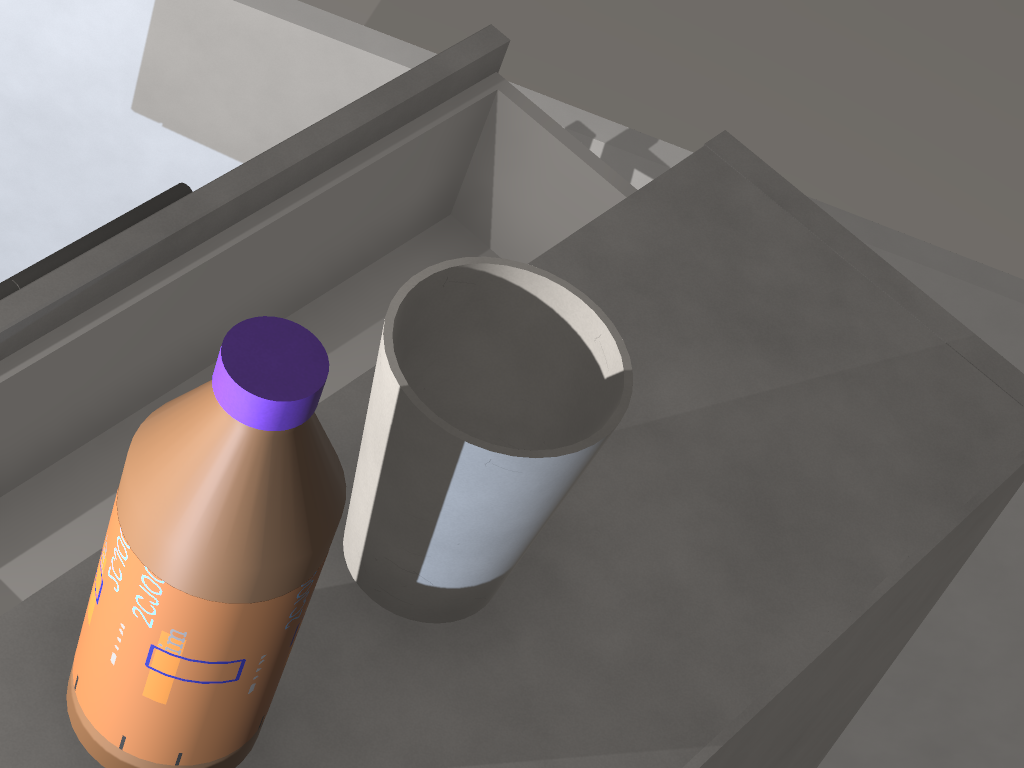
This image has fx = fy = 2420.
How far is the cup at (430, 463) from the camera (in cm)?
86.2
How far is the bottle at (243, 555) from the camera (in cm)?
69.8
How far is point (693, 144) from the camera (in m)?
3.08
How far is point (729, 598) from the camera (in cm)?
88.1
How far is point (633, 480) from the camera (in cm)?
90.4
